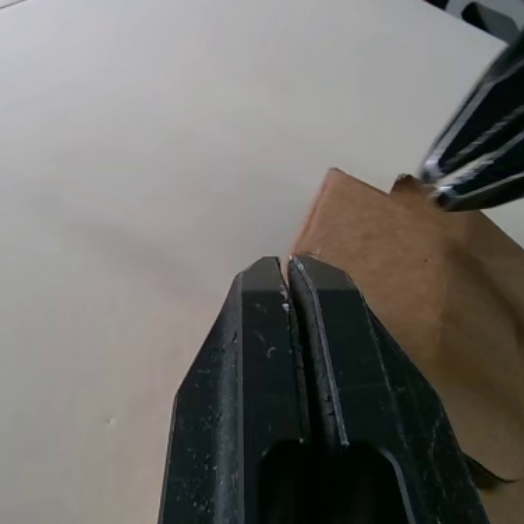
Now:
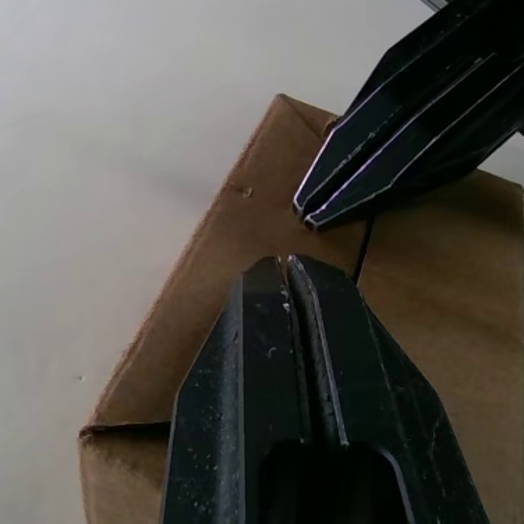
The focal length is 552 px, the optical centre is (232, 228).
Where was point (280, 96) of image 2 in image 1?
[334, 170]
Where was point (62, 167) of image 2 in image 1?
[95, 205]
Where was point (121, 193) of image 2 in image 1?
[152, 237]
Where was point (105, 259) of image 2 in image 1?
[135, 303]
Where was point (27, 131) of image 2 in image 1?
[62, 165]
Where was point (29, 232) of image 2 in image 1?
[62, 266]
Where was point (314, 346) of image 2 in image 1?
on the gripper
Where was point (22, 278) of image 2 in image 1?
[54, 312]
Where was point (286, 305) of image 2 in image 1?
on the gripper
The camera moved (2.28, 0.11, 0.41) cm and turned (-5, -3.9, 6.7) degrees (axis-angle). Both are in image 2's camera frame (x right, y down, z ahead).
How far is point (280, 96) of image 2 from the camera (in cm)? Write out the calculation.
Match in image 1: (334, 170)
Lens distortion: small
Without the rotation = (334, 170) rotated by (5, 3.9, -6.7) degrees = (364, 105)
Disparity in x = 364 - 280 = 84 px
Pixels from centre = 364 - 232 = 132 px
Depth = (focal length * move right - pixels from centre * move ahead) / disparity = (552 * 2.28 - 132 * 0.41) / 84 = (1258.56 - 54.12) / 84 = 1204.44 / 84 = 14.3 cm
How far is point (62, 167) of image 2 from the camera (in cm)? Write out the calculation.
Match in image 1: (95, 205)
Lens distortion: small
Without the rotation = (95, 205) rotated by (5, 3.9, -6.7) degrees = (129, 171)
Disparity in x = 129 - 62 = 67 px
Pixels from centre = 129 - 232 = -103 px
Depth = (focal length * move right - pixels from centre * move ahead) / disparity = (552 * 2.28 - (-103) * 0.41) / 67 = (1258.56 - (-42.23)) / 67 = 1300.79 / 67 = 19.4 cm
